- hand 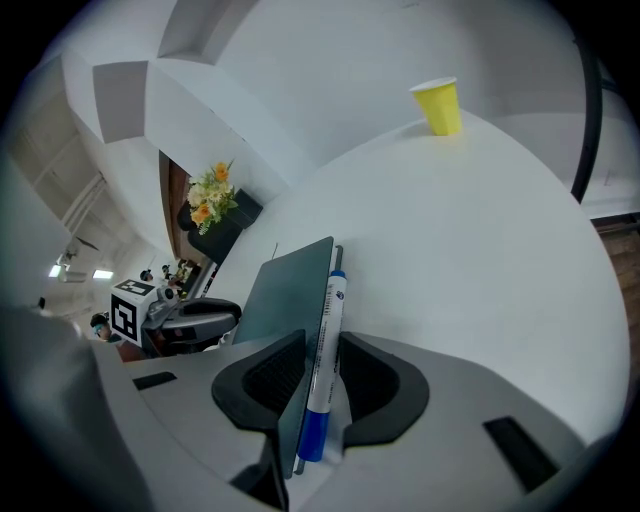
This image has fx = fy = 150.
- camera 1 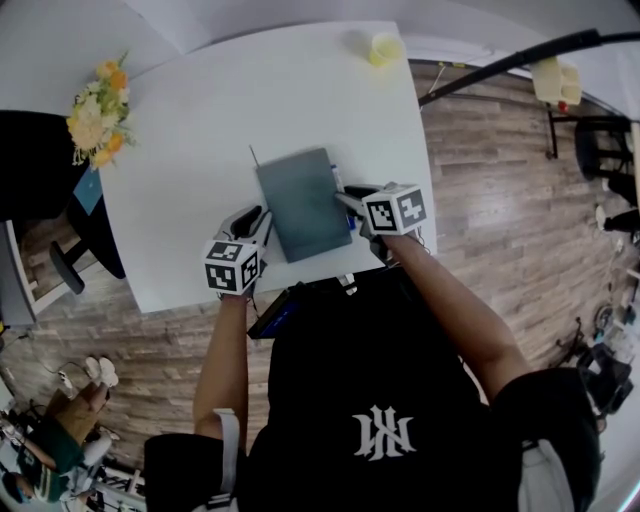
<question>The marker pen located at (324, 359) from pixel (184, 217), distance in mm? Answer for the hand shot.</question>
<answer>Around 1213 mm.</answer>
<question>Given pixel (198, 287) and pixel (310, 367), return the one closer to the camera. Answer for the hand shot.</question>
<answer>Pixel (310, 367).</answer>
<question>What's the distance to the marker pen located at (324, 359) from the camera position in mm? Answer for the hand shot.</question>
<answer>Around 103 mm.</answer>
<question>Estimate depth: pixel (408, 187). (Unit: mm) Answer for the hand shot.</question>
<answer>Around 150 mm.</answer>
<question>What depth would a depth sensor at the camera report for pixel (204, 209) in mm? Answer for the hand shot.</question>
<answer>Around 355 mm.</answer>
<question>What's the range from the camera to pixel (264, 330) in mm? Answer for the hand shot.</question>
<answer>Around 142 mm.</answer>
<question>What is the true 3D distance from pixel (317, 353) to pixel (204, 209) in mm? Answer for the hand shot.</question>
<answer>Around 464 mm.</answer>
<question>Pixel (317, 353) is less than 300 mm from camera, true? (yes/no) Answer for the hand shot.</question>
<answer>Yes.</answer>
